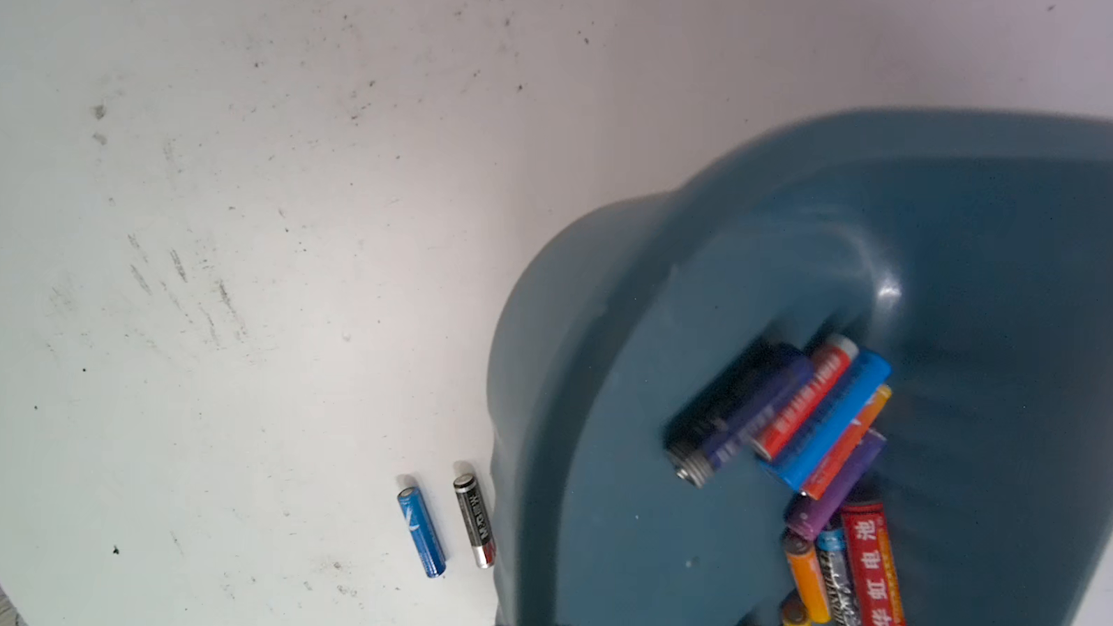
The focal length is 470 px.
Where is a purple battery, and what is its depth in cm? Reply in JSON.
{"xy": [810, 513], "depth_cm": 17.3}
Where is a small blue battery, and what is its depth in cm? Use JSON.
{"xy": [410, 498], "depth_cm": 22.1}
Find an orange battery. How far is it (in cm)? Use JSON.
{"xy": [801, 556], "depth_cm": 18.2}
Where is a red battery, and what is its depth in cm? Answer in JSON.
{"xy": [862, 513], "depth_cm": 17.4}
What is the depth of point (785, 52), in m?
0.143
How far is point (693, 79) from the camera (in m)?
0.151
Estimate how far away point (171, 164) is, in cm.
20.2
